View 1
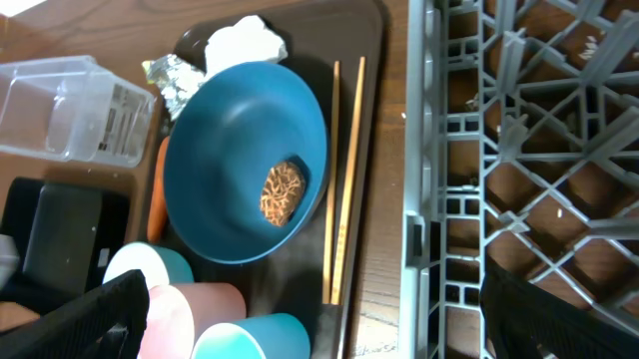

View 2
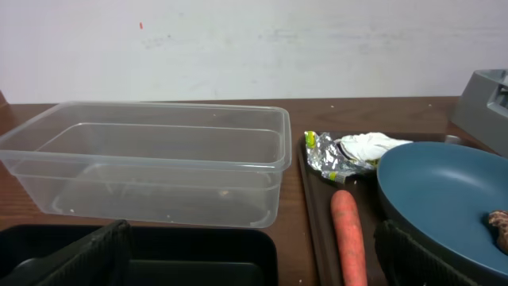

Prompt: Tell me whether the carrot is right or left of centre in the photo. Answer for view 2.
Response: right

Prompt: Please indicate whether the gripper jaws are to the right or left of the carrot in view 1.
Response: right

